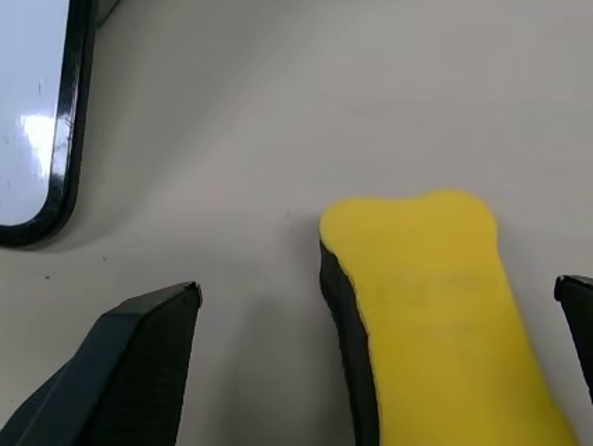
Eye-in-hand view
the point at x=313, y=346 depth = 11.6 centimeters
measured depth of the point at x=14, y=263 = 12.4 centimeters
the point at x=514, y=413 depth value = 9.0 centimeters
